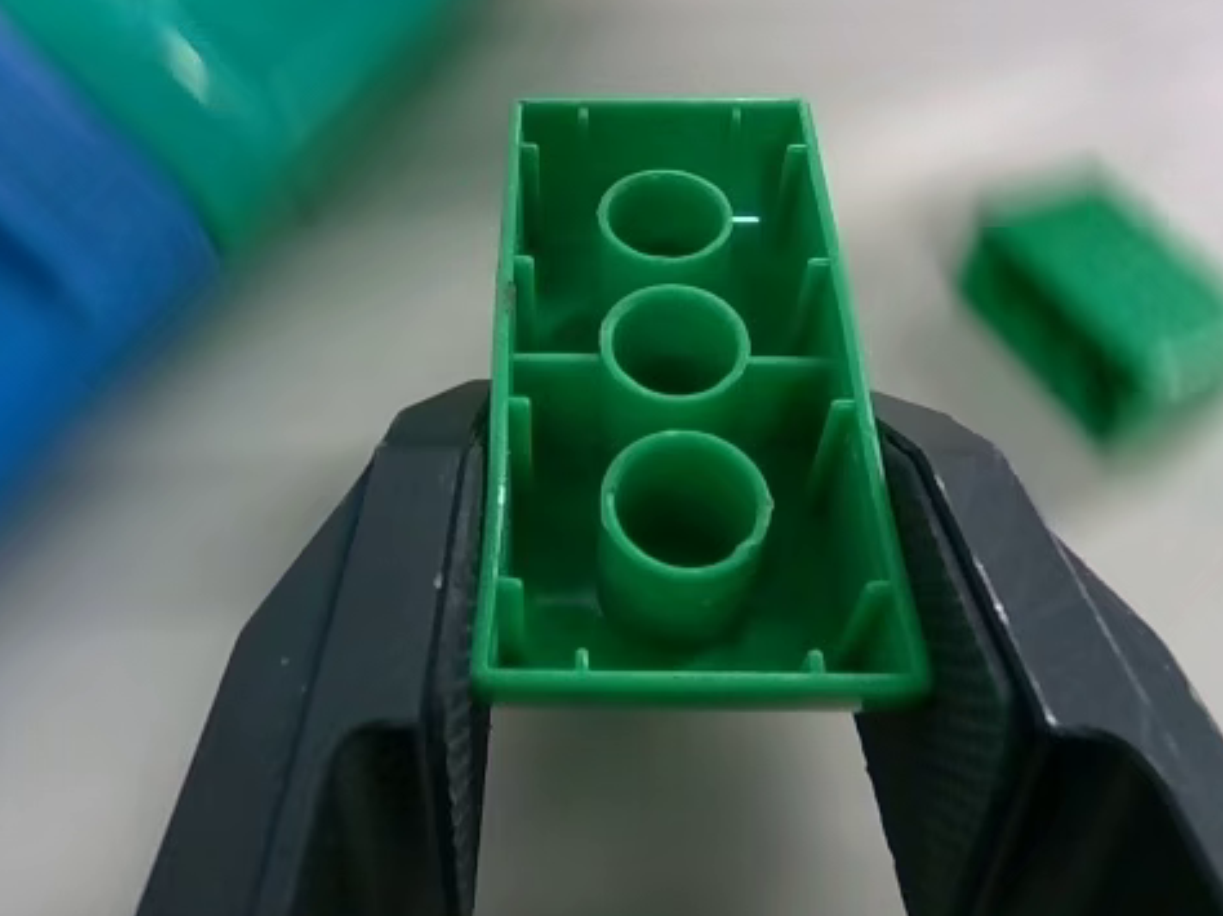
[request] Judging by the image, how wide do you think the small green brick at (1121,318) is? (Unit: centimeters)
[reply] ~3.5 centimeters
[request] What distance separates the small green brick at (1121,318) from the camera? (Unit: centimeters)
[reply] ~12.2 centimeters
